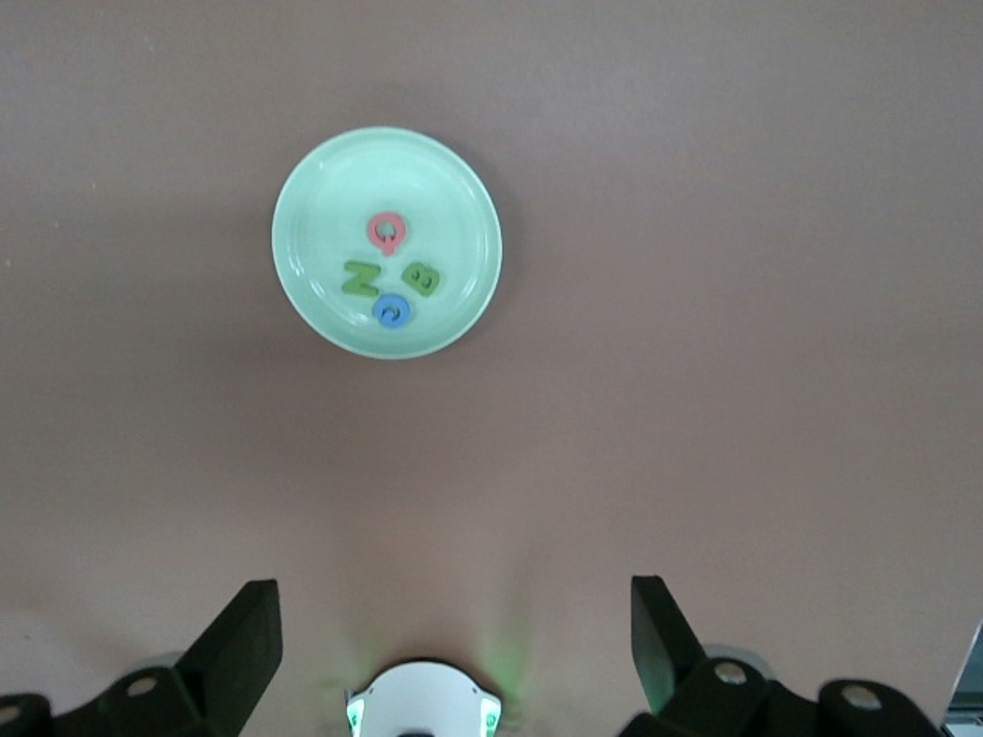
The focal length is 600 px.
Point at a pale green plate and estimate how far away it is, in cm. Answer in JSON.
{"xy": [320, 208], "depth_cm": 51.8}
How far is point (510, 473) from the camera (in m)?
0.622
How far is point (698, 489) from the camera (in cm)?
63.4
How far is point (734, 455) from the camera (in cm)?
62.1
